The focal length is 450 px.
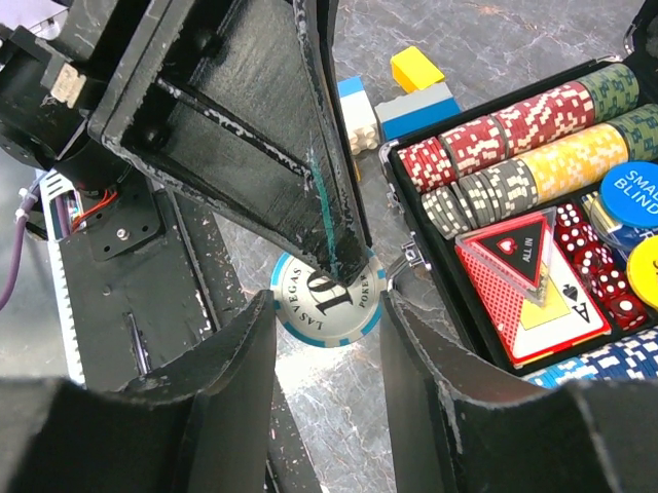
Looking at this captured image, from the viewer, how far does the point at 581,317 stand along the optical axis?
27.9 centimetres

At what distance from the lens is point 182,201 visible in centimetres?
42.9

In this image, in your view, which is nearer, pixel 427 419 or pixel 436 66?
pixel 427 419

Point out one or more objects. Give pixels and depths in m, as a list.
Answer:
- card deck (529,292): 0.289 m

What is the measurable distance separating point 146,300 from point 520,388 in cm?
37.0

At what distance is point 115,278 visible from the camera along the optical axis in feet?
1.315

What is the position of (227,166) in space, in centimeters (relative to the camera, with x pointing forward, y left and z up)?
(13.6, 3.1, 2.4)

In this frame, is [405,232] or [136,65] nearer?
[136,65]

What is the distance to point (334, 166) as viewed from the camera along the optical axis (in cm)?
13.2

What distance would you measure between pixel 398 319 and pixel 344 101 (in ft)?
1.036

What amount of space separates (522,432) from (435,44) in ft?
1.498

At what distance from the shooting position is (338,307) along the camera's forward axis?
0.498 ft

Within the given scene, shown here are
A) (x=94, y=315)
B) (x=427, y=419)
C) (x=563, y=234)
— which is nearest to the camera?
(x=427, y=419)

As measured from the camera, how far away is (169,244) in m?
0.407

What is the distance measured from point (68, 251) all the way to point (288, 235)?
1.217ft

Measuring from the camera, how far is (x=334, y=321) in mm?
152

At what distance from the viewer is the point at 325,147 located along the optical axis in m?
0.131

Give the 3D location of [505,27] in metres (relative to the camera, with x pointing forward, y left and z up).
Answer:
(0.426, -0.171, 0.213)
